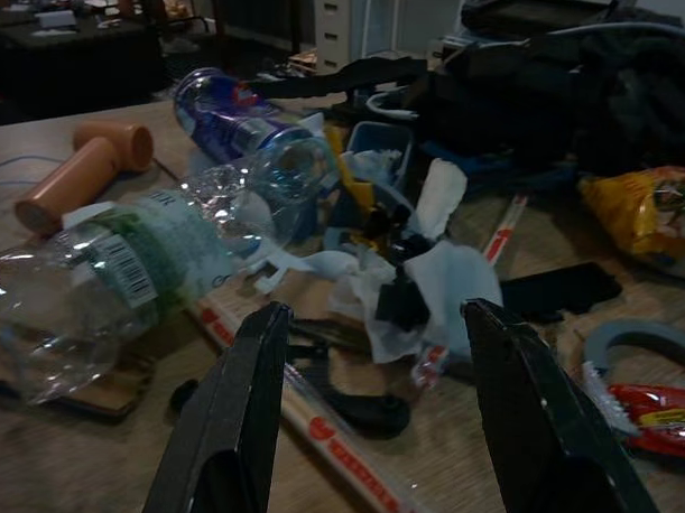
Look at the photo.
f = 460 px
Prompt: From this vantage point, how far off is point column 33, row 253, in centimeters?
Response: 18.9cm

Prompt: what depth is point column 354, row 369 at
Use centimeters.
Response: 21.9cm

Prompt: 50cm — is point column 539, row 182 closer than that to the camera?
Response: yes

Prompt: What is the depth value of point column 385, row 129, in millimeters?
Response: 352mm

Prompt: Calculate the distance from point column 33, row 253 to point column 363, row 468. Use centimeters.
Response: 15.9cm

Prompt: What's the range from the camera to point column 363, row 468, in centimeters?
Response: 17.4cm

